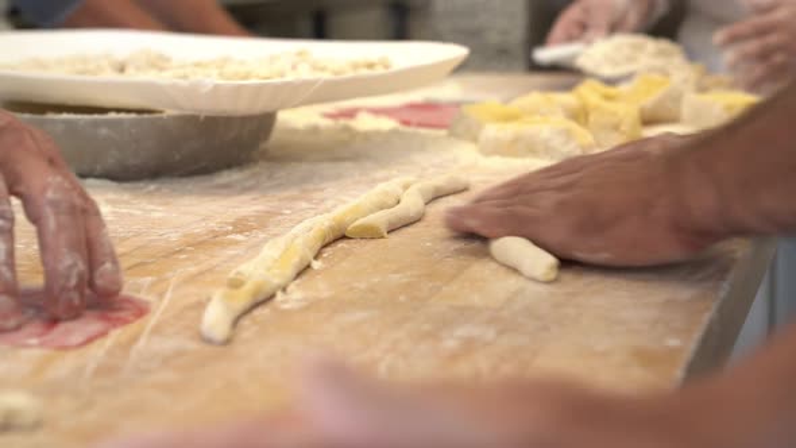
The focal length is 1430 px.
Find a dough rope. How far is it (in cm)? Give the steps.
Position in the image: (288, 259)
Edge pixels: (201, 327), (412, 178)
Apparent size = √((412 − 201)² + (327 − 178)²) = 258 px
Physical size ≈ 17.6 cm
Depth = focal length × physical size ÷ apparent size = 1430 × 17.6 ÷ 258 = 97.6 cm
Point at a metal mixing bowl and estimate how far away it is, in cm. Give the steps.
Position in the image: (146, 139)
Edge pixels: (3, 107), (259, 145)
Apparent size = √((259 − 3)² + (145 − 107)²) = 259 px
Physical size ≈ 23.2 cm
Depth = focal length × physical size ÷ apparent size = 1430 × 23.2 ÷ 259 = 128.1 cm
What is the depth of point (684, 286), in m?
0.96
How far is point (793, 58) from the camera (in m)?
1.71
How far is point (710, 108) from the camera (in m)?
1.52
